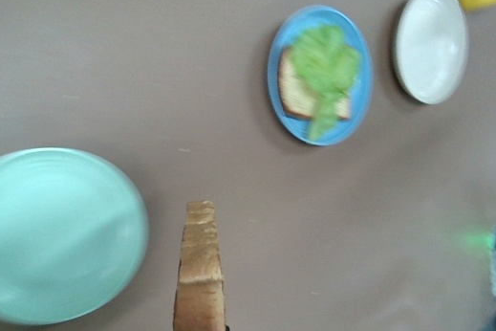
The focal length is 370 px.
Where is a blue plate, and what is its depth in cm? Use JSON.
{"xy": [313, 15], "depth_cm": 54.0}
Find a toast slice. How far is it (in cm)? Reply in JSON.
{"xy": [299, 100], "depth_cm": 54.3}
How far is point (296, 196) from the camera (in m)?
0.602
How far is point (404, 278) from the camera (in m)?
0.782
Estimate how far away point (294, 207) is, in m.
0.604
